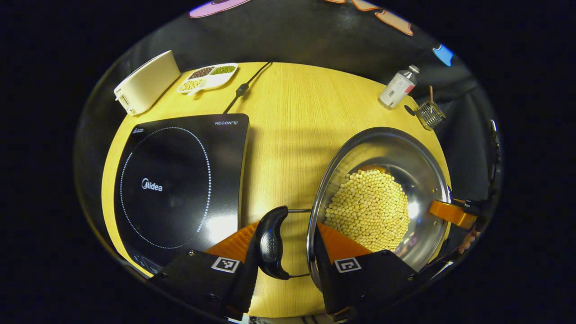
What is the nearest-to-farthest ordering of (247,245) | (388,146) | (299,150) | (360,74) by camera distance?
(247,245)
(388,146)
(299,150)
(360,74)

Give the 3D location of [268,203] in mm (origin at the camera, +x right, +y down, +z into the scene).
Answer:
(-27, 61, 190)

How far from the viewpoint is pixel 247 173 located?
0.203 meters

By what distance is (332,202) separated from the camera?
0.590ft

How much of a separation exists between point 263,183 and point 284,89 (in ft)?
0.779

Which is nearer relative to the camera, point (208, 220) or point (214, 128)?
point (208, 220)

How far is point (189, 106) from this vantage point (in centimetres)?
24.1

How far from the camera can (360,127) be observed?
260 mm

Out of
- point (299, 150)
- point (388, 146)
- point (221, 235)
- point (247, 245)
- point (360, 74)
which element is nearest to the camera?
point (247, 245)

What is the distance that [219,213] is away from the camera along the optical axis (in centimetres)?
14.1

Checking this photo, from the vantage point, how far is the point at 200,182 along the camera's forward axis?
5.90 inches

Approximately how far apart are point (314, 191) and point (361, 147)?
96mm

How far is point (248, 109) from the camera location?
0.817 feet

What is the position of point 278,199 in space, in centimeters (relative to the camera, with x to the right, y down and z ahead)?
(-1.3, 5.5, 19.4)

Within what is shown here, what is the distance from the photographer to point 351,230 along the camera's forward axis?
0.160 m

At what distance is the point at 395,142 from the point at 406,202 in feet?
0.414

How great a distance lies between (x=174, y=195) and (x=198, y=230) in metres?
0.059

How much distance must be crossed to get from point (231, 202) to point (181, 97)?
334 millimetres

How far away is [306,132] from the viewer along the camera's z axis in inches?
9.45

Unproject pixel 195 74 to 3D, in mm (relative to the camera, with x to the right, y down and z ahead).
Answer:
(-272, -301, 273)

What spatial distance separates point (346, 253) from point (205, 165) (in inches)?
7.06

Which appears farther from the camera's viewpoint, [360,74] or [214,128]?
[360,74]

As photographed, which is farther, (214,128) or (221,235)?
(214,128)
